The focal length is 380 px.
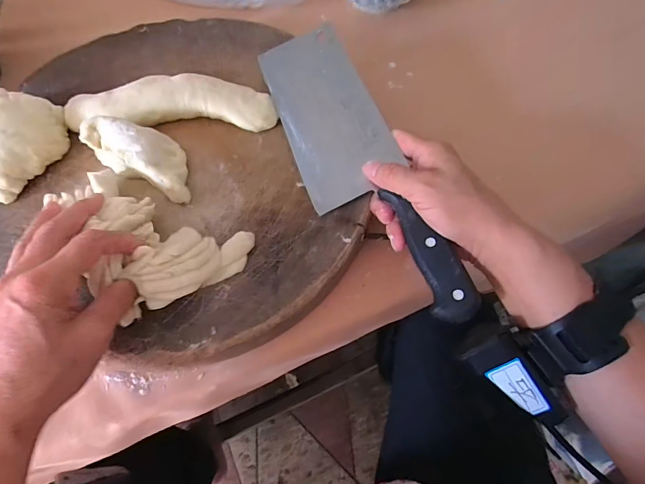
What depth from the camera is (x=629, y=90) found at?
48.2 centimetres

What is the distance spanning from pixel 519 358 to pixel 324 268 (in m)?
0.15

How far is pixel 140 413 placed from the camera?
0.921ft

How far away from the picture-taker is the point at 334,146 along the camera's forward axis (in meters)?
0.32

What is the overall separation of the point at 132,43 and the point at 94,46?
0.04 metres

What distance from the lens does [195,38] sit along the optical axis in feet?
1.30

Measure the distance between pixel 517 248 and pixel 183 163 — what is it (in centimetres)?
26.4

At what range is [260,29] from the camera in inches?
15.97

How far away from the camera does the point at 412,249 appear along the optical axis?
0.924 feet

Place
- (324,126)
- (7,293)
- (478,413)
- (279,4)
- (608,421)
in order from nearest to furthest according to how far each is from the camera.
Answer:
(7,293)
(608,421)
(324,126)
(478,413)
(279,4)

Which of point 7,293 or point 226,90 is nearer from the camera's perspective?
point 7,293

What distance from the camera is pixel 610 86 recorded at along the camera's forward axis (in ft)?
1.65

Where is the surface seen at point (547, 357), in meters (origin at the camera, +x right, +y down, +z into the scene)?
(0.152, 0.078, 0.260)

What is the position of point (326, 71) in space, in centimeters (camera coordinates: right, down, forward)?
(0.3, -15.5, 35.0)

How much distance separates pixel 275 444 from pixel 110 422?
2.320 feet

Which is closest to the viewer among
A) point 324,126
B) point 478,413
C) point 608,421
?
point 608,421

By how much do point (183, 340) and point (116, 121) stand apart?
0.19 metres

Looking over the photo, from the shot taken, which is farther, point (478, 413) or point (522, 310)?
point (478, 413)

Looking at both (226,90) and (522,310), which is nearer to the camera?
(522,310)

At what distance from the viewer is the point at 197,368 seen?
297 millimetres

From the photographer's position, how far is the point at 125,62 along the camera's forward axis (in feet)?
1.27

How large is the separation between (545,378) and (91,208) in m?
0.34

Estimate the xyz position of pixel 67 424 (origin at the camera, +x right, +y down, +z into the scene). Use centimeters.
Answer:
(-18.5, 13.2, 27.8)
